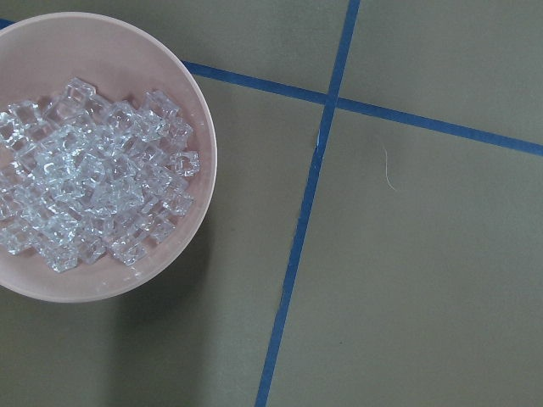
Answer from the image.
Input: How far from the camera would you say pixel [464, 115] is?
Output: around 37.2 centimetres
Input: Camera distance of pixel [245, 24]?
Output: around 36.8 centimetres
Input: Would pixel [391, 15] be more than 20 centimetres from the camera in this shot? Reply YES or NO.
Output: YES
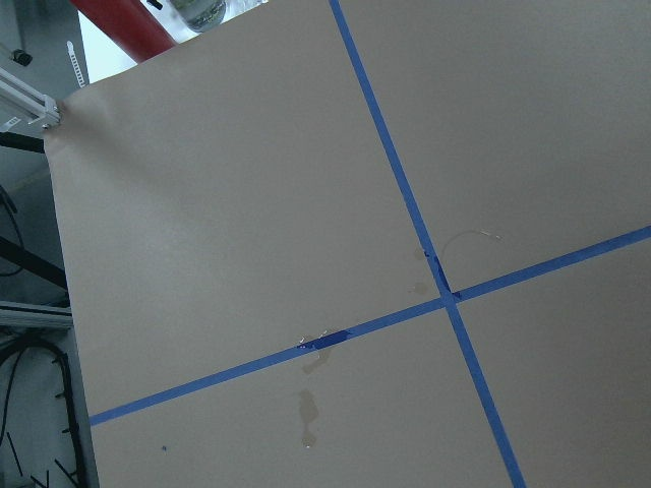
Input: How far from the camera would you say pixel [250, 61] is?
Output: around 54.9 centimetres
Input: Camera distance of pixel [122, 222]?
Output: around 54.8 centimetres
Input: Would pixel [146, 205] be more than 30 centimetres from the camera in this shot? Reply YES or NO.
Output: YES
